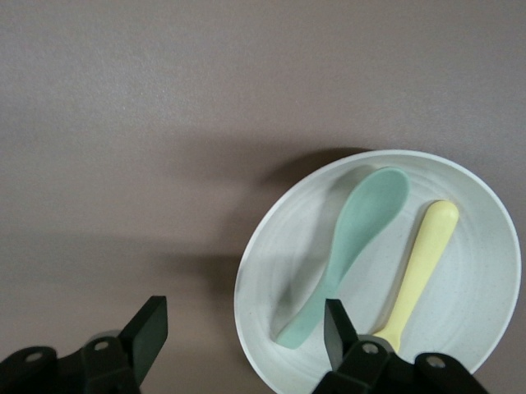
The plate located at x=460, y=327 closer than 9 cm to the fingertips? Answer: no
